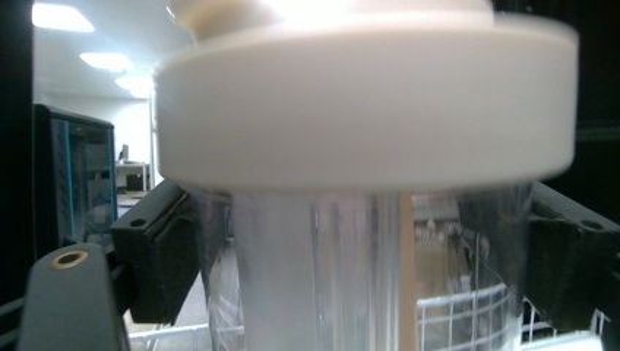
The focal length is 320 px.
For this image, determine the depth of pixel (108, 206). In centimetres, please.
About 150.9 centimetres.
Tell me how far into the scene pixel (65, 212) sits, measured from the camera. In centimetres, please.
About 110.1 centimetres.
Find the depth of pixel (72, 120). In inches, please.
About 45.9 inches.
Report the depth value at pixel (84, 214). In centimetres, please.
About 125.2 centimetres.
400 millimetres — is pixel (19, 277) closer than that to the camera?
No.
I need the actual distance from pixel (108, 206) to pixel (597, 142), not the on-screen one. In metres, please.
About 1.949 metres.
